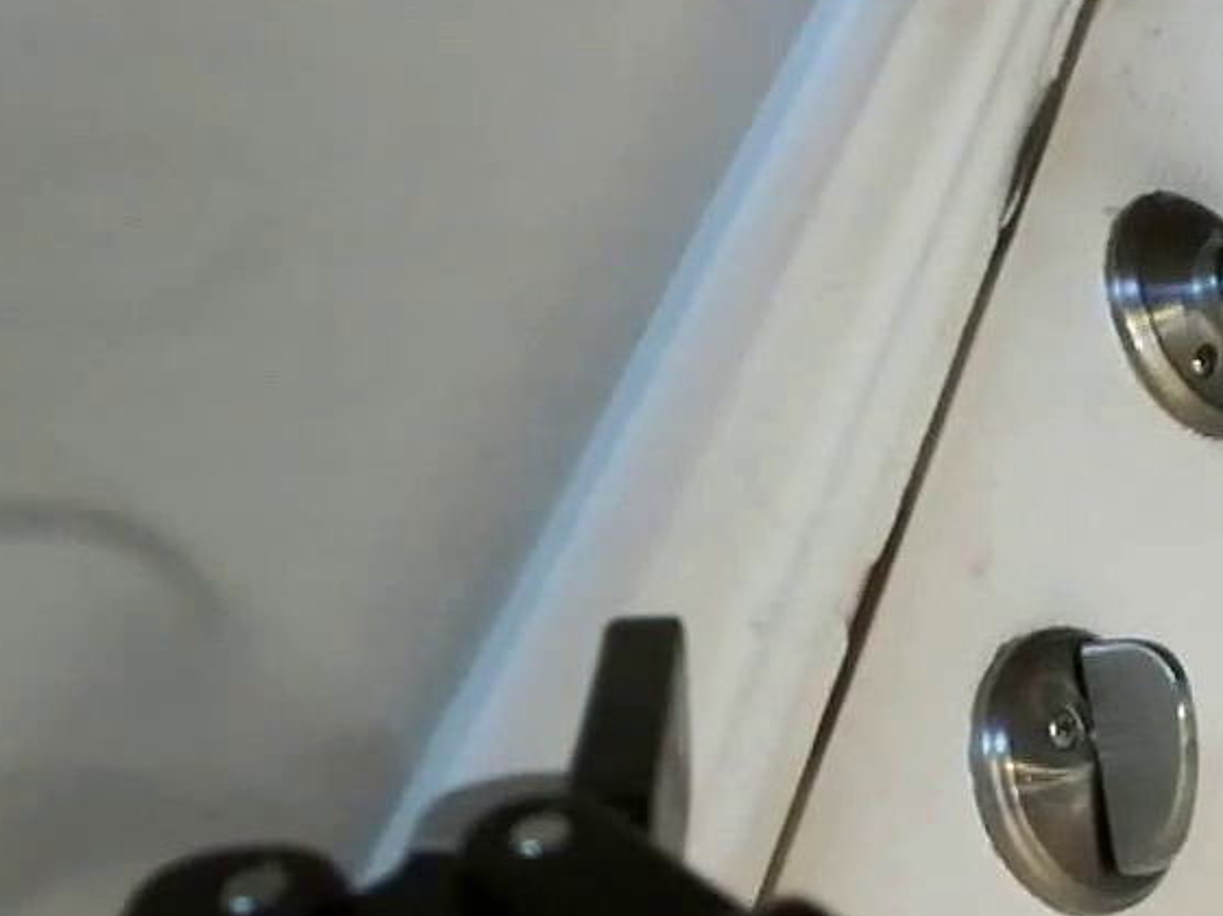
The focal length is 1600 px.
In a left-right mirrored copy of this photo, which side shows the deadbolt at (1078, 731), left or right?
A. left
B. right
A
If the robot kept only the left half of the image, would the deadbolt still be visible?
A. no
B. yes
A
